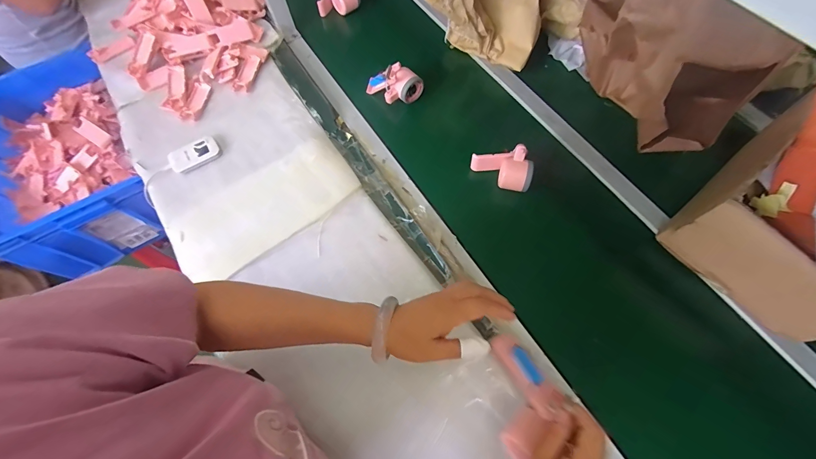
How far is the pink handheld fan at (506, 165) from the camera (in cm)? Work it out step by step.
Edges: (470, 167), (533, 167)
Real size ~ 12.0 cm
Size in the image = 533 - 470 = 63 px
Focal length ~ 340 px
Distance from the camera = focal length * real size / size in the image = 340 * 12.0 / 63 = 64.8 cm
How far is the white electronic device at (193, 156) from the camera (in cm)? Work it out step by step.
Edges: (169, 166), (218, 143)
Real size ~ 11.0 cm
Size in the image = sqrt((218 - 169)**2 + (166 - 143)**2) = 54 px
Distance from the camera = focal length * real size / size in the image = 340 * 11.0 / 54 = 69.3 cm
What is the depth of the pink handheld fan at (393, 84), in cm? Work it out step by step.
Edges: (366, 86), (423, 86)
Real size ~ 12.2 cm
Size in the image = 423 - 366 = 57 px
Distance from the camera = focal length * real size / size in the image = 340 * 12.2 / 57 = 72.8 cm
